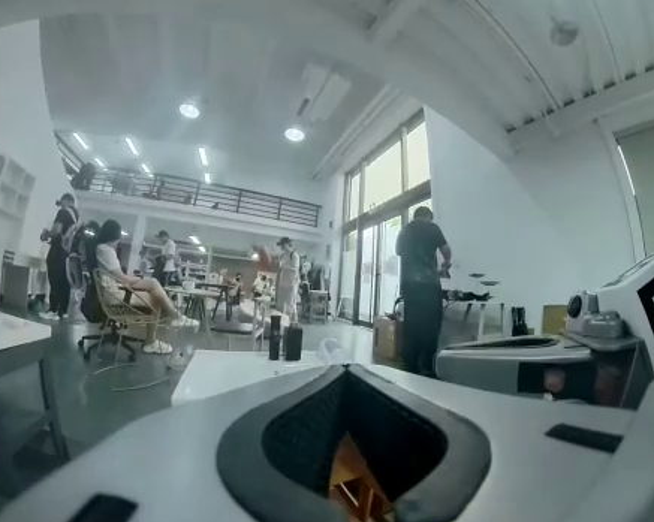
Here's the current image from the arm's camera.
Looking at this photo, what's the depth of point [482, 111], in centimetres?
171.0cm
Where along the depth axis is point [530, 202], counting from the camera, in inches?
72.3in
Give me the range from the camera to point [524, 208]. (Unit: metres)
1.903m
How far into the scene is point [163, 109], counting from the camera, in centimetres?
500.1cm
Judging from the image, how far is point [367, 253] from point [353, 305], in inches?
51.3in
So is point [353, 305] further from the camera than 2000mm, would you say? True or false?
true
